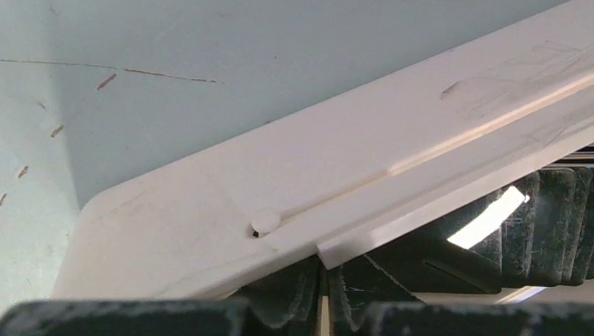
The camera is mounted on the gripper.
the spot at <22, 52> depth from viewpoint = 108 millimetres
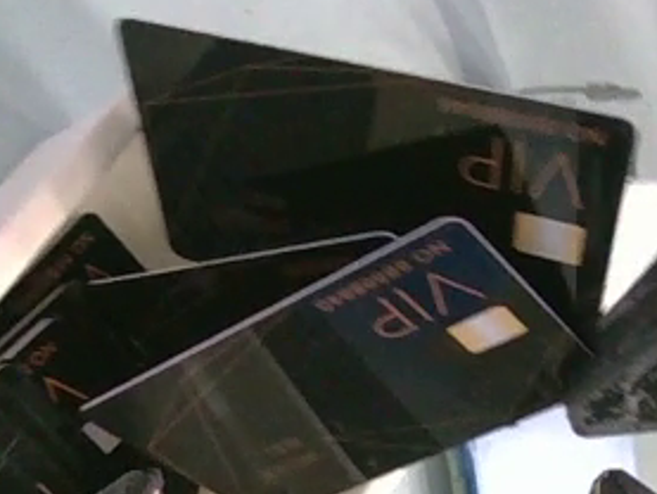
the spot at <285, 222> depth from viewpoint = 184 millimetres
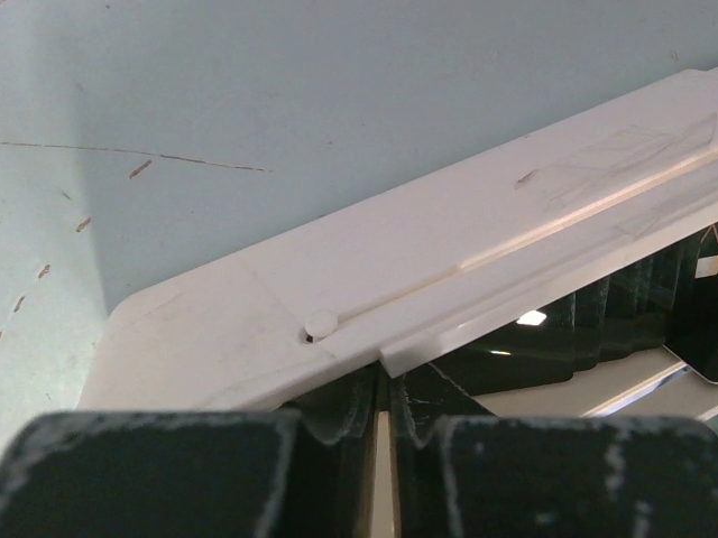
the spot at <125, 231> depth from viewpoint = 122 millimetres
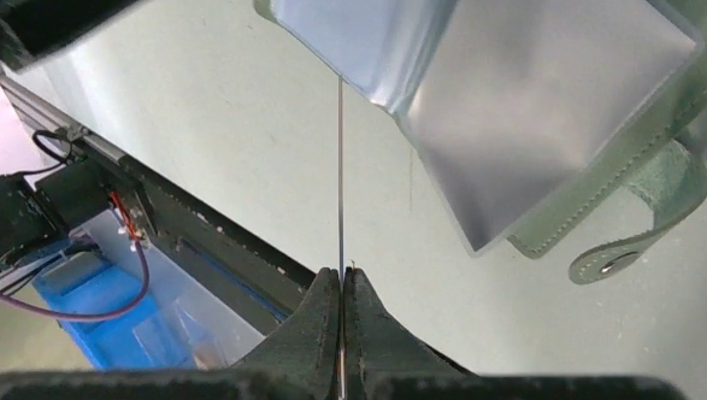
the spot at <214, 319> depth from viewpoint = 579 millimetres
